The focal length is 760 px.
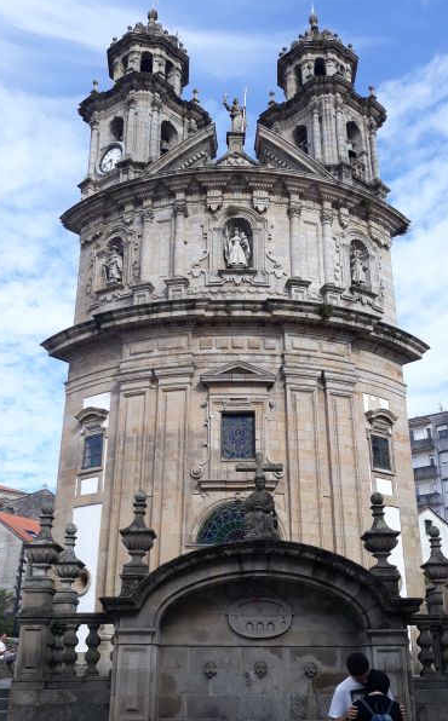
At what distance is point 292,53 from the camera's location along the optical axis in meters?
31.7

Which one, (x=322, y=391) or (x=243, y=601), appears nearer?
(x=243, y=601)

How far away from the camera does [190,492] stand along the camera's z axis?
1958 centimetres

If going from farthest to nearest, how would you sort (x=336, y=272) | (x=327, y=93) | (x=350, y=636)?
(x=327, y=93) → (x=336, y=272) → (x=350, y=636)

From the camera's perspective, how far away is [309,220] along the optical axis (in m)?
23.6

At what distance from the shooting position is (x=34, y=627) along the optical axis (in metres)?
11.1

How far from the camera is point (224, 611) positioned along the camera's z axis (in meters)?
10.9

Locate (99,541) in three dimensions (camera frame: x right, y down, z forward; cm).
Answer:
(-326, 476, 2003)

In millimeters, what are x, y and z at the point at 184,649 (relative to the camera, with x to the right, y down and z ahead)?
(-554, 4066, 10721)

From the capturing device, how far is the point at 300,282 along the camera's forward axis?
2212cm

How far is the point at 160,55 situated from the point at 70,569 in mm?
23644

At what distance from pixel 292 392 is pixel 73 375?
23.1 feet

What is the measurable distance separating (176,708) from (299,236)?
15.6 meters

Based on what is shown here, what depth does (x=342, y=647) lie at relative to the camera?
423 inches

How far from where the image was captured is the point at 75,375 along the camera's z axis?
23.3 meters

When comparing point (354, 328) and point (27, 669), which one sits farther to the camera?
point (354, 328)

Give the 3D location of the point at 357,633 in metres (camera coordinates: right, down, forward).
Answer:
(1.89, 3.86, 10.76)

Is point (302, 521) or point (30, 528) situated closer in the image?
point (302, 521)

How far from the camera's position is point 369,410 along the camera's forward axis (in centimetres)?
2170

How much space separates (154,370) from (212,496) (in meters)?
3.93

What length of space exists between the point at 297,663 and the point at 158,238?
1525 centimetres

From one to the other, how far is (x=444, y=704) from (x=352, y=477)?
9.89 meters

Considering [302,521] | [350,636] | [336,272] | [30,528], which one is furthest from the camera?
[30,528]
